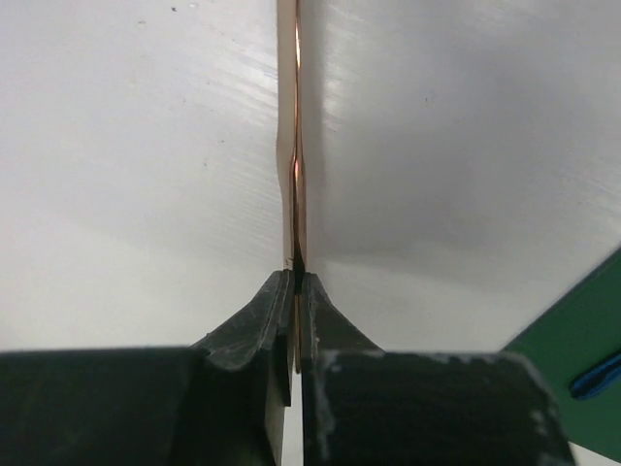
The actual distance between pixel (441, 205) and pixel (532, 149) is close to 3 cm.
As far as I can tell, pixel (441, 205) is 13 cm from the camera.
Pixel (393, 238) appears at a camera distance of 15 cm.
